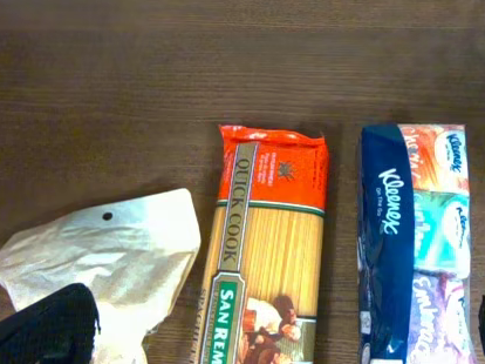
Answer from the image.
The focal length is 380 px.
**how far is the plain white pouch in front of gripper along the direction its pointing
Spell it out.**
Sixteen centimetres

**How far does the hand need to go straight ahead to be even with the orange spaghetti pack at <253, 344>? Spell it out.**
Ten centimetres

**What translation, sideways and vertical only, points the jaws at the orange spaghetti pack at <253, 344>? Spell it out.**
Left three centimetres; down fourteen centimetres

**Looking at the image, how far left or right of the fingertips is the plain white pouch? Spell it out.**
Left fourteen centimetres

